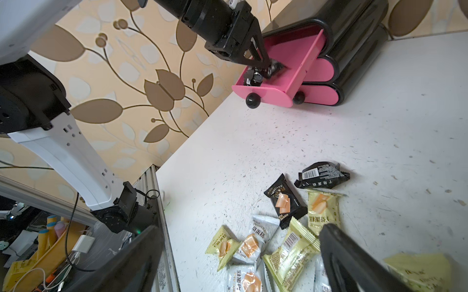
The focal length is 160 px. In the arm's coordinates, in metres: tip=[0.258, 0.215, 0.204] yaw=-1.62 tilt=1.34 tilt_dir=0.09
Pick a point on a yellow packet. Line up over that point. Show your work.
Yellow packet: at (299, 247)
Going straight down, the gripper lands at: (318, 291)
Gap right in the image ≈ -0.004 m
Gap up in the image ≈ 0.041 m
Image right, in the arm's axes = (cos(yaw), sin(yaw)) = (cos(-1.62), sin(-1.62)) = (-0.049, -0.999)
Image up, in the arm's axes = (-sin(yaw), cos(yaw)) = (0.999, -0.049)
Move = gap right × image right + gap up × image up = -0.004 × (-0.049, -0.999) + 0.041 × (0.999, -0.049) = (0.041, 0.002) m
New position = tip + move = (0.258, 0.215) + (0.041, 0.002) = (0.299, 0.217) m
Length of the move = √(0.041² + 0.002²) = 0.041 m
Lined up before the move (within 0.02 m)? 0.041 ≥ 0.02, so no
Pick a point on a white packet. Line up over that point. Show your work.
White packet: at (265, 224)
Going straight down, the gripper lands at: (318, 291)
Gap right in the image ≈ -0.054 m
Gap up in the image ≈ 0.085 m
Image right, in the arm's axes = (cos(yaw), sin(yaw)) = (cos(-1.62), sin(-1.62)) = (-0.049, -0.999)
Image up, in the arm's axes = (-sin(yaw), cos(yaw)) = (0.999, -0.049)
Move = gap right × image right + gap up × image up = -0.054 × (-0.049, -0.999) + 0.085 × (0.999, -0.049) = (0.088, 0.050) m
New position = tip + move = (0.258, 0.215) + (0.088, 0.050) = (0.346, 0.265) m
Length of the move = √(0.088² + 0.050²) = 0.101 m
Lined up before the move (within 0.02 m)? 0.101 ≥ 0.02, so no
